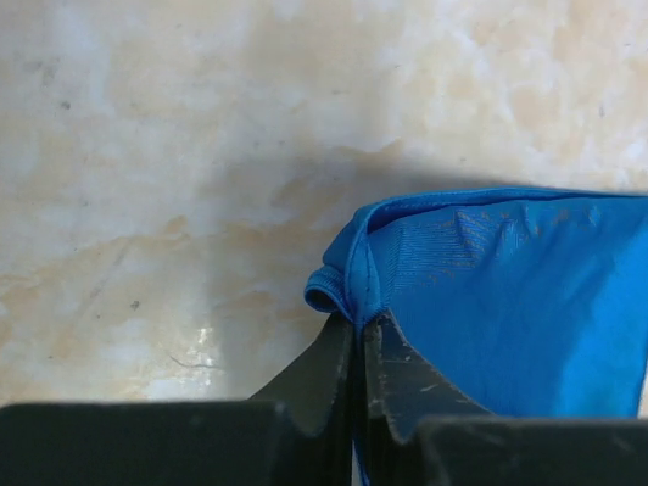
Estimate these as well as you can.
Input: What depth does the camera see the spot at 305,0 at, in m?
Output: It's 0.158 m away.
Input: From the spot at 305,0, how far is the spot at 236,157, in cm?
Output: roughly 5.1 cm
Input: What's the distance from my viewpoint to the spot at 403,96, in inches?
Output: Roughly 7.2 in from the viewpoint.
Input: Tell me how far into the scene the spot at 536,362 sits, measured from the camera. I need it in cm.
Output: Estimated at 25.0 cm.
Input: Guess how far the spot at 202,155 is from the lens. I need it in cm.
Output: 15.5 cm from the camera.
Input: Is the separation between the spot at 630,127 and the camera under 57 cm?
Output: yes
